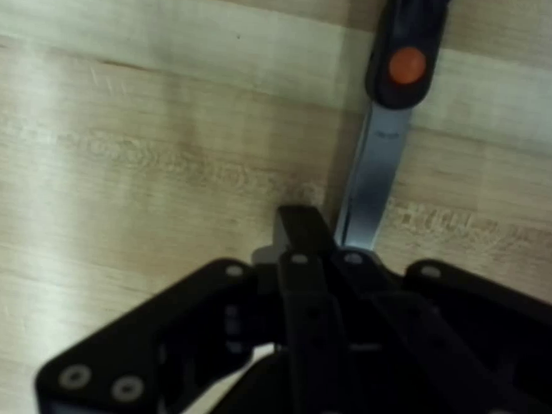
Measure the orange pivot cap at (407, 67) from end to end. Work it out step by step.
True size ≈ 1.1 cm
Opposite edges: (407, 47), (407, 84)
Size in pixels = 84 − 47 = 37 px
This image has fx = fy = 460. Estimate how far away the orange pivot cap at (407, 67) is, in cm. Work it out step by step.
Distance = focal length × true size / size in pixels = 460 × 1.1 / 37 = 13.7 cm
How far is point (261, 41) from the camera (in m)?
0.157
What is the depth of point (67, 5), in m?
0.159
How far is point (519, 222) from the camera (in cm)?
16.6
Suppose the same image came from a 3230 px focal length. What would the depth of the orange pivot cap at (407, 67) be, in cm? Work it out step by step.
Distance = focal length × true size / size in pixels = 3230 × 1.1 / 37 = 96.0 cm
